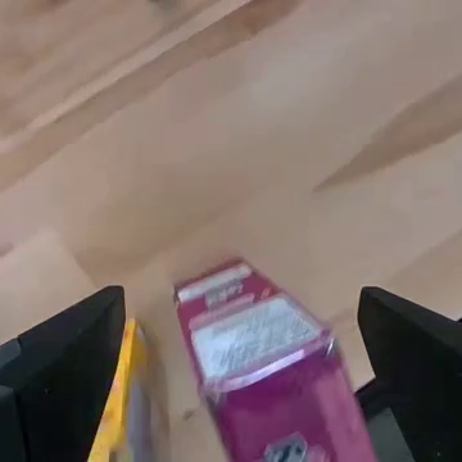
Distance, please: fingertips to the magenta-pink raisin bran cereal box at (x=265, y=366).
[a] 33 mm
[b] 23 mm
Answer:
b
